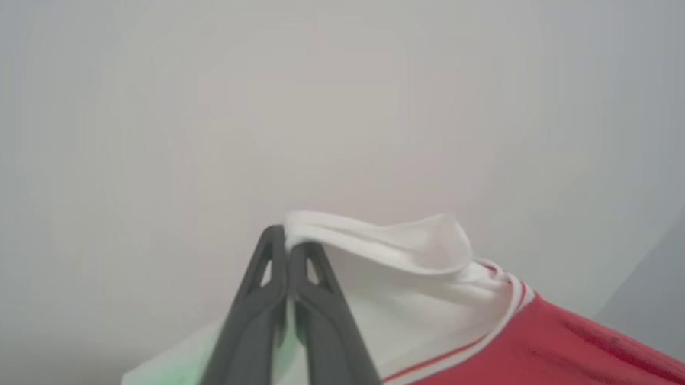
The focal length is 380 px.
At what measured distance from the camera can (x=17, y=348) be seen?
326 mm

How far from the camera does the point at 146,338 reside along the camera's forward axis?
351mm

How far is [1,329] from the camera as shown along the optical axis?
0.317m

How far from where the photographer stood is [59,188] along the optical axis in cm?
28.4

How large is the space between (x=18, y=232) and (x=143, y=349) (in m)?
0.161

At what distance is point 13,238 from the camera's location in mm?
290

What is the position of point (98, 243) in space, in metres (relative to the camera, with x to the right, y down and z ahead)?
(-0.215, 0.046, 0.308)

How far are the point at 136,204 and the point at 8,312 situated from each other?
168 mm

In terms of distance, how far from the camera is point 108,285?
323mm

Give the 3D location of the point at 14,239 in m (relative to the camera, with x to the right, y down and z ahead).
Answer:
(-0.284, 0.042, 0.290)

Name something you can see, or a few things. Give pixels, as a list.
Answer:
- white sleeve [387, 244]

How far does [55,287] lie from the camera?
0.313 meters

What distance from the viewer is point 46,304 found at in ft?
1.040
